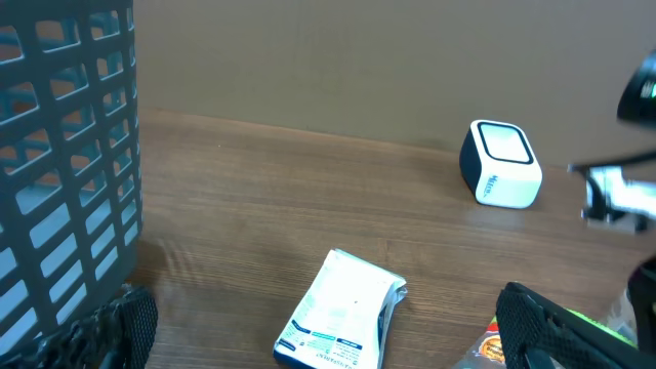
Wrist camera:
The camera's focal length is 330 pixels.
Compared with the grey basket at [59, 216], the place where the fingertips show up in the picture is lower.
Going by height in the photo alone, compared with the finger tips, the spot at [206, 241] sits higher.
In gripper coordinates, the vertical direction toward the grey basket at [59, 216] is down.
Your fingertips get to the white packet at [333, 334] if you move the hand 0.4 centimeters right, 14.0 centimeters down and 10.5 centimeters forward.
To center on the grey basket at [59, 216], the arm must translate left.
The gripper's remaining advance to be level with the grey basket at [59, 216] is 8.9 centimeters.
